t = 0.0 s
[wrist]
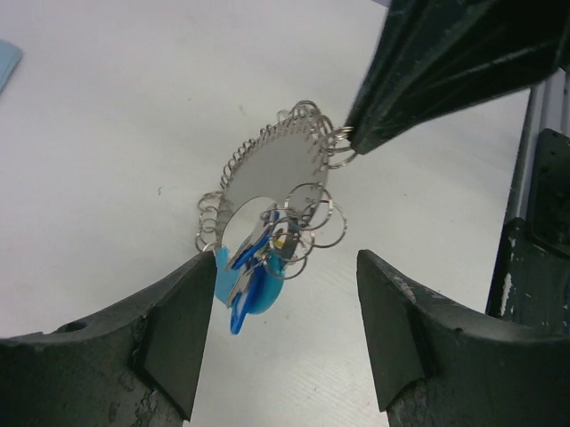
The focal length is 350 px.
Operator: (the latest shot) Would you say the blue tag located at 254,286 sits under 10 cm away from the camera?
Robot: no
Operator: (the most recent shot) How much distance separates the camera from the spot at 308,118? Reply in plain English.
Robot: Around 18.9 cm.
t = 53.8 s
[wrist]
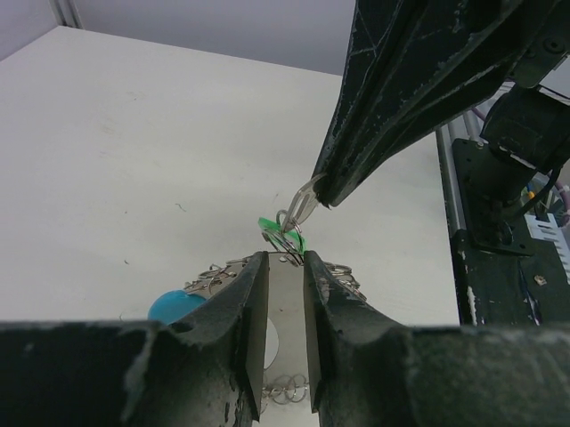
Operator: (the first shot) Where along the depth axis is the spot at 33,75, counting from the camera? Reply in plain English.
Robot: Roughly 35.8 cm.
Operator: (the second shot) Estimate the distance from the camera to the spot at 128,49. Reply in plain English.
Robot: The camera is 61.6 cm from the spot at 128,49.
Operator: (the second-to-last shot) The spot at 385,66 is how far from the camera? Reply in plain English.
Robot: 12.7 cm or so.
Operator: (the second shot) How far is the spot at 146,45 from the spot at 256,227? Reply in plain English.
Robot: approx 46.4 cm
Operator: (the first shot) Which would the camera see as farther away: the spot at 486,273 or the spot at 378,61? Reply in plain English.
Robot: That's the spot at 486,273.
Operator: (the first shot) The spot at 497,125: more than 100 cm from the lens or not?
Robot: no
